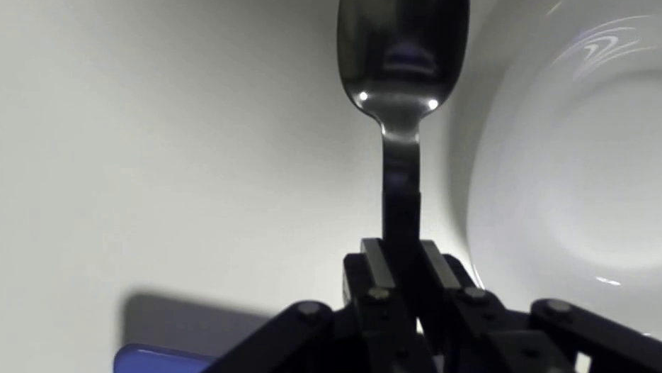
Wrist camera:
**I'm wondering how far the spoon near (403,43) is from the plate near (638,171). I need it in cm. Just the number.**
22.7

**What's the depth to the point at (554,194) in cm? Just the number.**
31.2

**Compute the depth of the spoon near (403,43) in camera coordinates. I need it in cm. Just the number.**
15.4

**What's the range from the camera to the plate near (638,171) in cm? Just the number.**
30.7

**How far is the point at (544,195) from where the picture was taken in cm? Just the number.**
31.2

